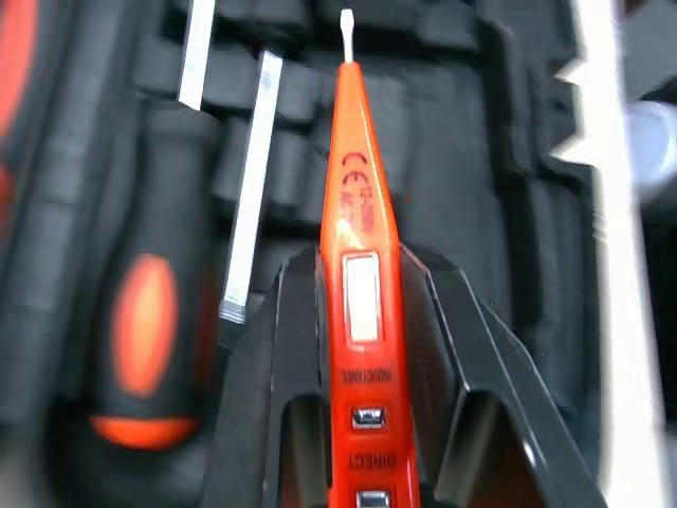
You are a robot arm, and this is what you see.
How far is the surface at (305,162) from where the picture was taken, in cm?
The surface at (305,162) sits about 13.4 cm away.
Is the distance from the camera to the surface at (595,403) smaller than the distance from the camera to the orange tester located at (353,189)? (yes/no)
No
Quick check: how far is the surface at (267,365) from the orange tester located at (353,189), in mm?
About 49 mm, straight-line.
